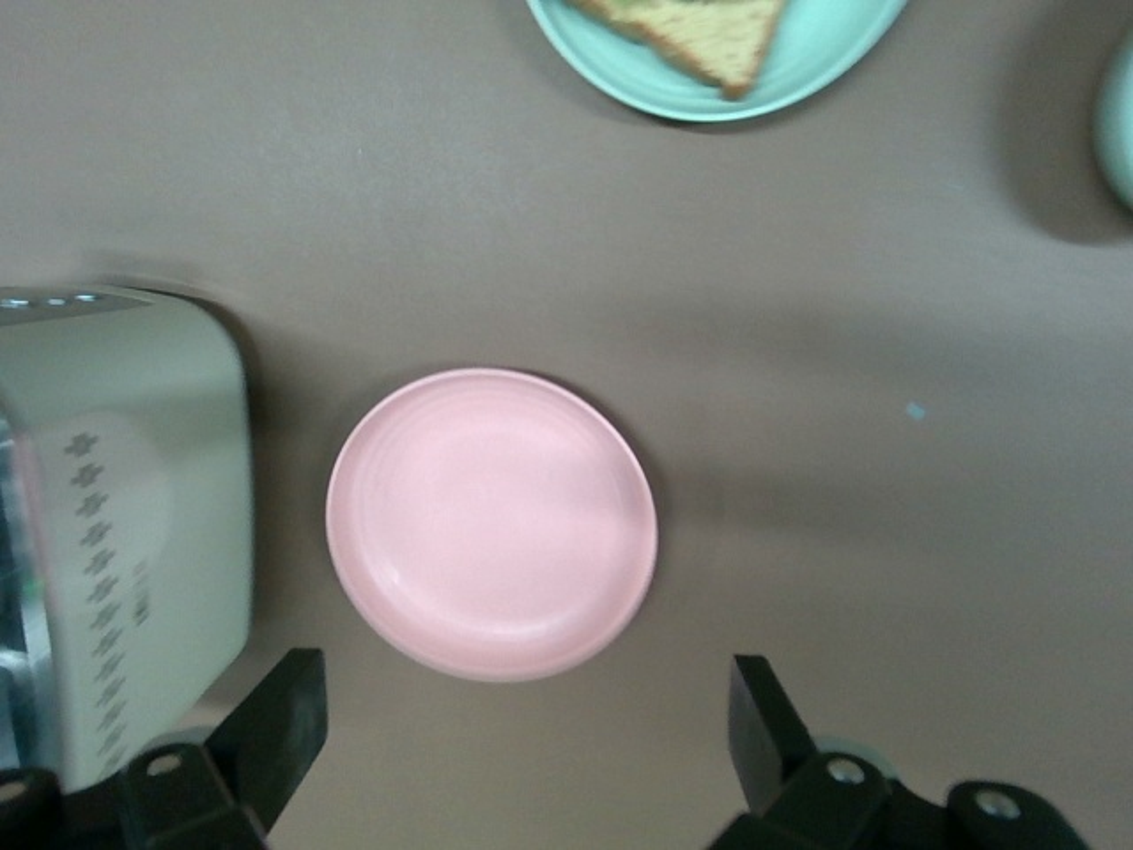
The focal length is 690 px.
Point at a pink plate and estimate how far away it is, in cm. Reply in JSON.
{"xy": [493, 517], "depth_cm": 43.0}
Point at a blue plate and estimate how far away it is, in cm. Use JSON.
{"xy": [824, 36], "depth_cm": 33.9}
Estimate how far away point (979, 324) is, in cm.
38.1
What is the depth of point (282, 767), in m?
0.13
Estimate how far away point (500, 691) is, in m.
0.47
